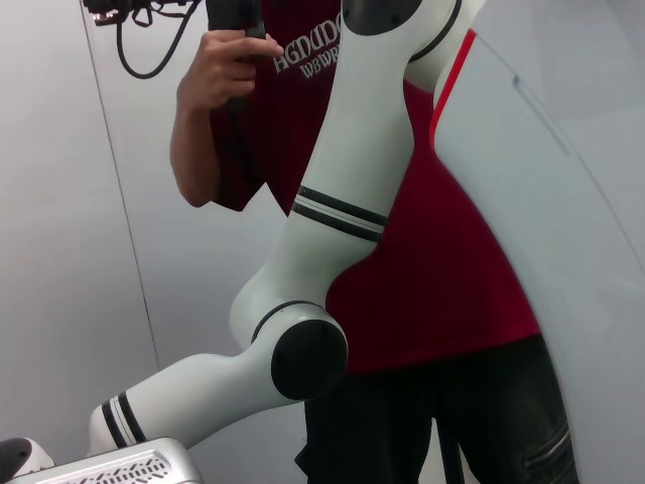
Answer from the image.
[request] How far away does pixel column 394, row 43 sit from the point where this was shot? Reply in plain English.
[reply] The photo places pixel column 394, row 43 at a depth of 44.3cm.
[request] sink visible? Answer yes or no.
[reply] no
[request] Range to the red shirt @ column 443, row 252? Reply in plain English.
[reply] In this image, the depth of the red shirt @ column 443, row 252 is roughly 83.7cm.
